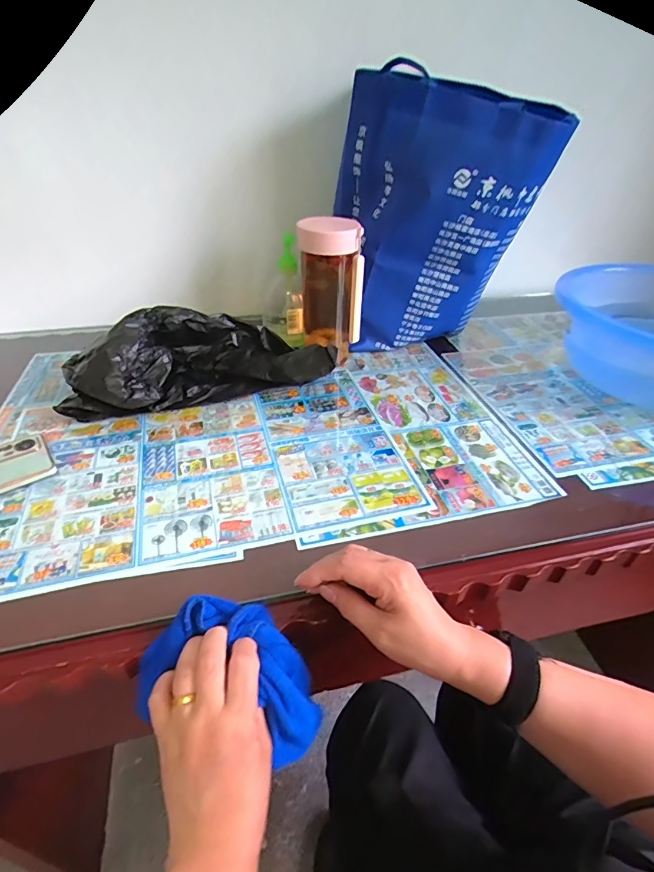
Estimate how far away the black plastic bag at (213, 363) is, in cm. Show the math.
Edge pixels: (56, 405), (335, 367)
True span ≈ 36.9 cm
Span in pixels = sqrt((335 - 56)^2 + (405 - 367)^2) = 282 px
Focal length ≈ 450 px
Depth = focal length * true span / span in pixels = 450 * 36.9 / 282 = 58.9 cm
